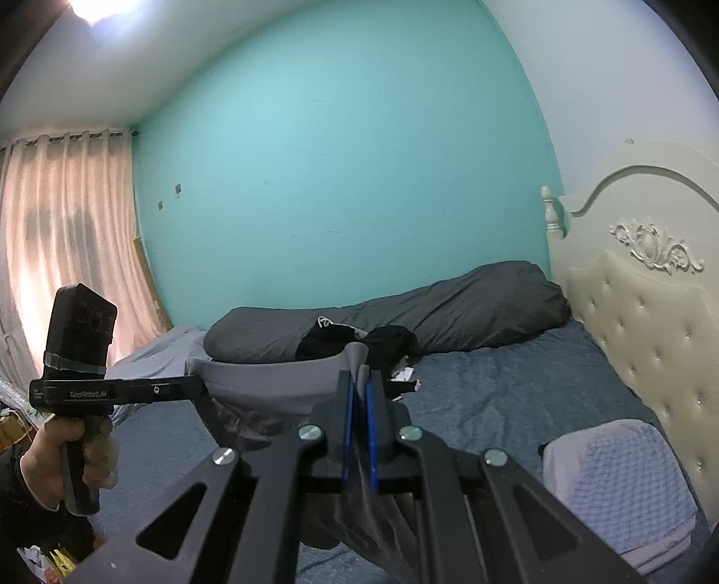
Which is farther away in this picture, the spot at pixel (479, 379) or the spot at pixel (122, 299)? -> the spot at pixel (122, 299)
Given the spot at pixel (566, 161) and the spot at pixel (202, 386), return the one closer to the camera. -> the spot at pixel (202, 386)
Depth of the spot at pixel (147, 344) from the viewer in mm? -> 1554 mm
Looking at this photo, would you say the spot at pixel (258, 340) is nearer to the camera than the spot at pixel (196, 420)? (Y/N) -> N
